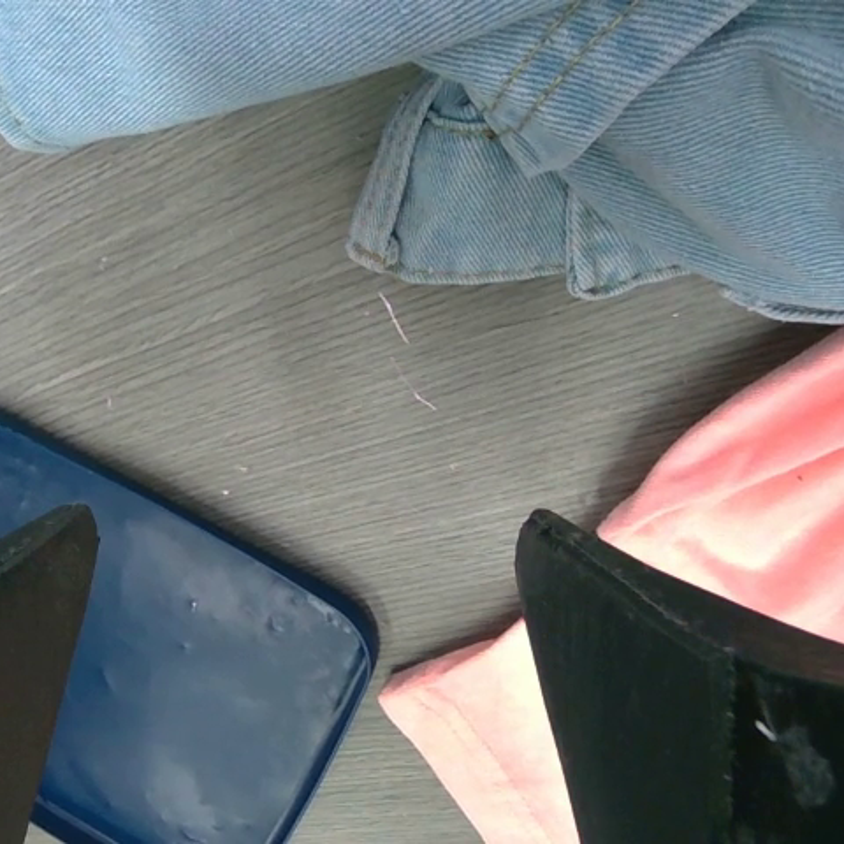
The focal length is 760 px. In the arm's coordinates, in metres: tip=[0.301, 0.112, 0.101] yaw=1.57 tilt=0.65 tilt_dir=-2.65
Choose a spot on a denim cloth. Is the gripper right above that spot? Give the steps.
Denim cloth: at (797, 148)
Going straight down, the gripper lands at: (404, 404)
Offset right in the image: about 0.079 m
Offset up in the image: about 0.070 m
Image right, in the arm's axes = (cos(yaw), sin(yaw)) = (cos(1.57), sin(1.57)) = (0.001, 1.000)
Image up, in the arm's axes = (-sin(yaw), cos(yaw)) = (-1.000, 0.001)
Move = offset right * image right + offset up * image up = 0.079 * (0.001, 1.000) + 0.070 * (-1.000, 0.001) = (-0.070, 0.079) m
Goal = tip + move = (0.301, 0.112) + (-0.070, 0.079) = (0.231, 0.191) m
Distance to move = sqrt((-0.070)^2 + 0.079^2) = 0.106 m
Lined up (within 0.02 m)? 0.106 >= 0.02, so no
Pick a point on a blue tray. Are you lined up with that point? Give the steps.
Blue tray: at (222, 667)
Going straight down, the gripper lands at: (404, 404)
Offset right in the image: about -0.066 m
Offset up in the image: about -0.109 m
Image right, in the arm's axes = (cos(yaw), sin(yaw)) = (cos(1.57), sin(1.57)) = (0.001, 1.000)
Image up, in the arm's axes = (-sin(yaw), cos(yaw)) = (-1.000, 0.001)
Move = offset right * image right + offset up * image up = -0.066 * (0.001, 1.000) + (-0.109) * (-1.000, 0.001) = (0.109, -0.066) m
Goal = tip + move = (0.301, 0.112) + (0.109, -0.066) = (0.410, 0.046) m
Distance to move = sqrt(0.109^2 + (-0.066)^2) = 0.127 m
Lined up (within 0.02 m)? 0.127 >= 0.02, so no
